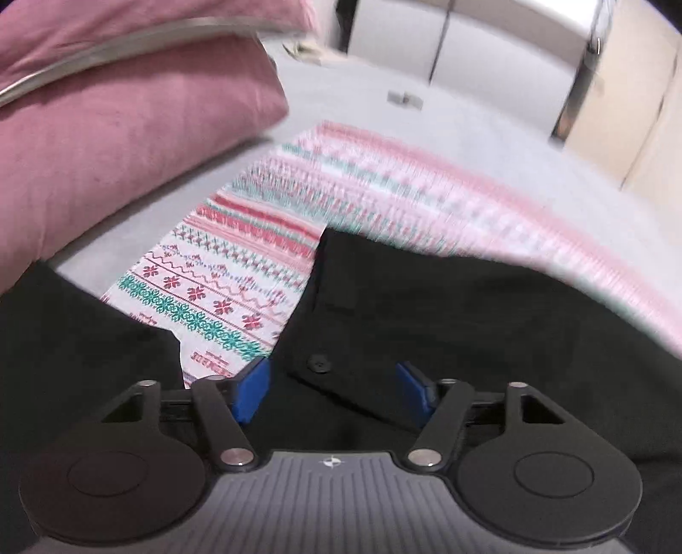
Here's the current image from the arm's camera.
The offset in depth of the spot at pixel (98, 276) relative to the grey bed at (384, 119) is -35.4 centimetres.
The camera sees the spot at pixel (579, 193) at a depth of 61.5 centimetres.
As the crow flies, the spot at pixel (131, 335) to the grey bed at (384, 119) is 61.2 centimetres.
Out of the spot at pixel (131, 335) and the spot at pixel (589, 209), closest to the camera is the spot at pixel (131, 335).
